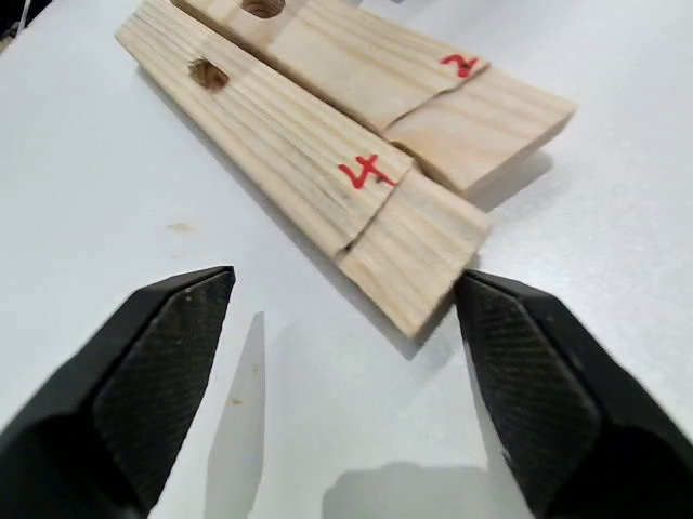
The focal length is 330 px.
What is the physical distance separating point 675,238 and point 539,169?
1.63 inches

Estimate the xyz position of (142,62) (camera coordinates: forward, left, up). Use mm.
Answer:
(187, 116, 119)

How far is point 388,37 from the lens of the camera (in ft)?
0.421

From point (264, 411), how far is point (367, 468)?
0.037 meters

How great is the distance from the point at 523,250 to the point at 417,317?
42mm

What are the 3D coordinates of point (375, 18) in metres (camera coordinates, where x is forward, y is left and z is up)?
(0.135, -0.012, 0.103)

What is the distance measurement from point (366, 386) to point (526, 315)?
0.054 m

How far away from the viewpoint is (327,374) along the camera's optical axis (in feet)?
0.347

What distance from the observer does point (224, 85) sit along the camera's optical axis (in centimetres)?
15.2

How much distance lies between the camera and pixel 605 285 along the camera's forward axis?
0.091m

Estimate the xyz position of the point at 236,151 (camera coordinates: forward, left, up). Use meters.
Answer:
(0.136, 0.045, 0.049)

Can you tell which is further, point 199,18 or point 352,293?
point 199,18

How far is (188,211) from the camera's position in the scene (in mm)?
155

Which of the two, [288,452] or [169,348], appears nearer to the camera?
[169,348]

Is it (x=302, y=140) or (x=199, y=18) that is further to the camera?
(x=199, y=18)

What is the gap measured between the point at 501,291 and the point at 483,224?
0.024 meters

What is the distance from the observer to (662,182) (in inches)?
3.80

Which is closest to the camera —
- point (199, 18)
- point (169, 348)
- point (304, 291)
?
point (169, 348)

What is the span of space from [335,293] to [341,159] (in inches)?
1.83

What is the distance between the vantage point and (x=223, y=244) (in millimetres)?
141

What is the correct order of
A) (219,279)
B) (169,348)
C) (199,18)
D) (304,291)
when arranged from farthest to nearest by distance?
(199,18) → (304,291) → (219,279) → (169,348)

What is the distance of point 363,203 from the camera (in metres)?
0.103

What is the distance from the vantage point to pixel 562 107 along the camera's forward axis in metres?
0.095
